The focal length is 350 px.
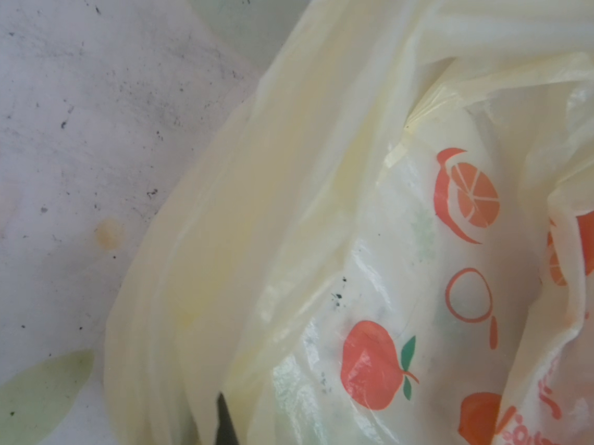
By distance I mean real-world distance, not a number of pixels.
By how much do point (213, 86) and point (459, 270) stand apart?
19.0 cm

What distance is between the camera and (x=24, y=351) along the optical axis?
0.11 meters

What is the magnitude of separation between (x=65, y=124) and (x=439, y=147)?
0.719ft

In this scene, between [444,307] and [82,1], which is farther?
[444,307]

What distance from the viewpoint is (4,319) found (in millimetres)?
110

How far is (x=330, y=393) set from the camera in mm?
193

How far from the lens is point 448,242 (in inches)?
10.08

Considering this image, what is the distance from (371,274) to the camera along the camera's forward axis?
0.22m

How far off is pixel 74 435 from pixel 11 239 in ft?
0.25

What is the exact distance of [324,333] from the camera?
7.70 inches

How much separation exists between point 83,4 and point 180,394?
0.16m

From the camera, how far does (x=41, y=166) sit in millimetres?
123

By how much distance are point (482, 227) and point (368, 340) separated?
0.11 metres

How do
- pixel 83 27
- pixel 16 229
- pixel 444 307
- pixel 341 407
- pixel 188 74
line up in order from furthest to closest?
pixel 444 307 > pixel 341 407 > pixel 188 74 > pixel 83 27 > pixel 16 229

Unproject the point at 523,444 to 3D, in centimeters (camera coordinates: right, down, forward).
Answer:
(11.3, 10.9, 22.5)

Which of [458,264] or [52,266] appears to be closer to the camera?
[52,266]

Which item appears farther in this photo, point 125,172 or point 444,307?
point 444,307

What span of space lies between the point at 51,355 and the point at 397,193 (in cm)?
20.3

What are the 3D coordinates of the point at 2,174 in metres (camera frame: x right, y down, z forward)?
(-0.115, -0.018, 0.114)

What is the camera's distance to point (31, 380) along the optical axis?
0.11m

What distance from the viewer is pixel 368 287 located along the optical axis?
218mm

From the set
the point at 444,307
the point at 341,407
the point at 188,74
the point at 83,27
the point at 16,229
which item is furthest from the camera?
the point at 444,307

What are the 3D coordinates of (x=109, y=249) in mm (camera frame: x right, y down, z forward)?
(-80, 11, 136)
